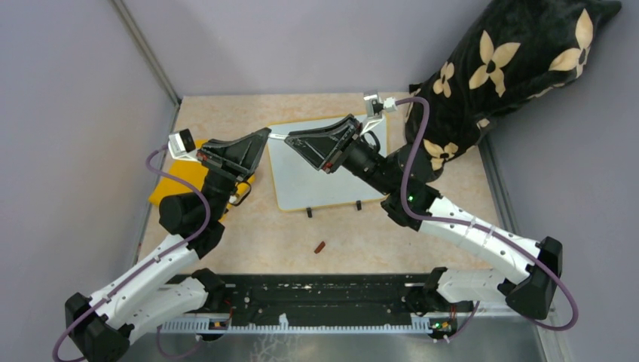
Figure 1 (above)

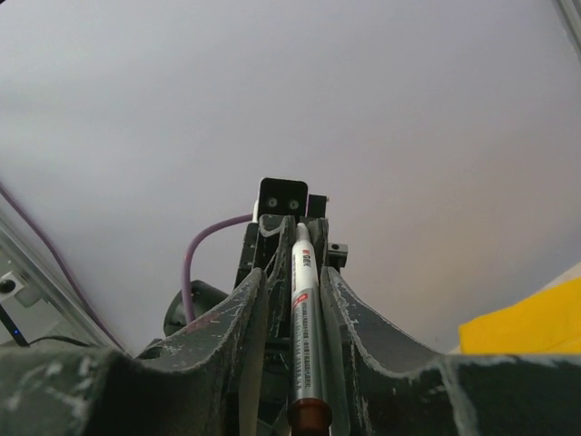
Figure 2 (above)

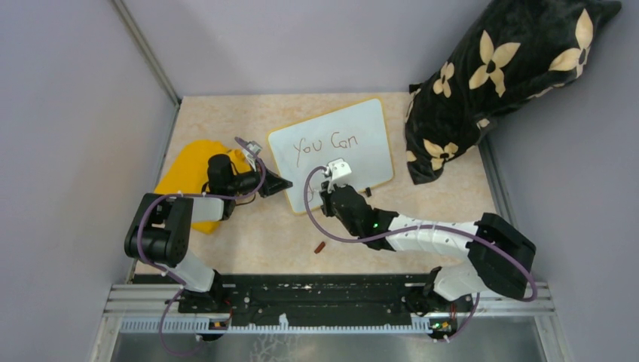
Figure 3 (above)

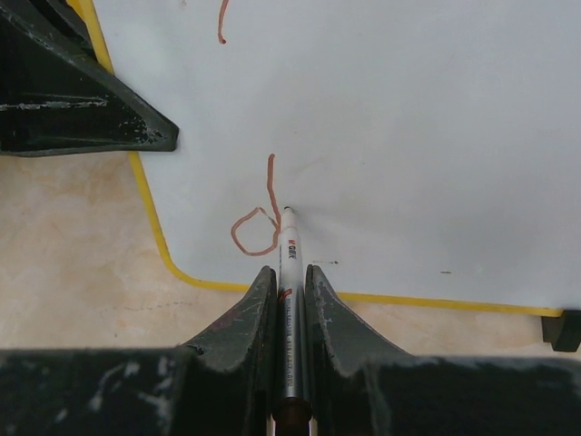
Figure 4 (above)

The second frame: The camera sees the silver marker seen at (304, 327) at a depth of 120 mm.
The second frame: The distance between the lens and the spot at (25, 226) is 699 mm.
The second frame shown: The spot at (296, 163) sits 698 mm from the camera.
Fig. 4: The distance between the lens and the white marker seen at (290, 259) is 158 mm.
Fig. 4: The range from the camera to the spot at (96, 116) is 192 mm.
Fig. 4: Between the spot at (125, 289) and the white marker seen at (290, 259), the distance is 183 mm.
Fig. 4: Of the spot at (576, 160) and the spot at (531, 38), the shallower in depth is the spot at (531, 38).
